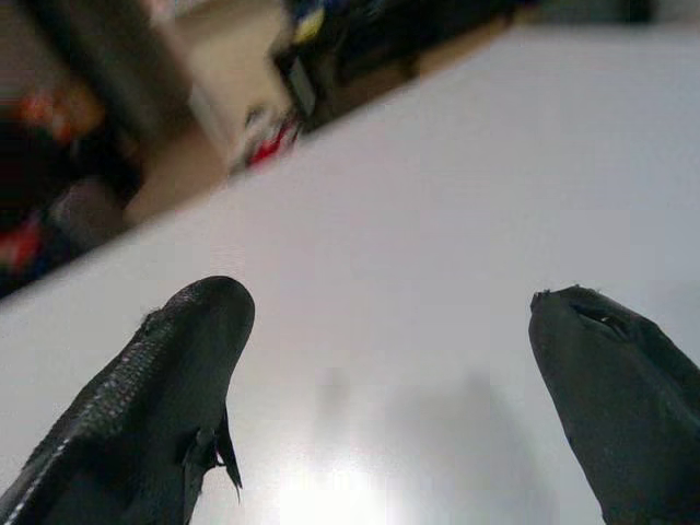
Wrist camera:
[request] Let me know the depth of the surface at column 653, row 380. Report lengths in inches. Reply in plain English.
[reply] I'd estimate 2.7 inches.
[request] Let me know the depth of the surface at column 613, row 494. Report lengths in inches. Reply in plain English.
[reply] I'd estimate 3.0 inches.
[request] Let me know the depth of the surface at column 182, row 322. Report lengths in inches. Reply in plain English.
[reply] I'd estimate 3.0 inches.
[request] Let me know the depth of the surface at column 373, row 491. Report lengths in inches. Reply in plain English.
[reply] I'd estimate 8.5 inches.
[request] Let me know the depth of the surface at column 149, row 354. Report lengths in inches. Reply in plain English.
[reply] I'd estimate 2.7 inches.
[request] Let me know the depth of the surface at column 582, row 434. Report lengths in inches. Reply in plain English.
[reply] I'd estimate 3.3 inches.
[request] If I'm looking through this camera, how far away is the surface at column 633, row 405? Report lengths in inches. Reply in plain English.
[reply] Estimated at 2.7 inches.
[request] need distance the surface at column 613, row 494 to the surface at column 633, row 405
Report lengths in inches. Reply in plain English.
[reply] Looks like 0.7 inches.
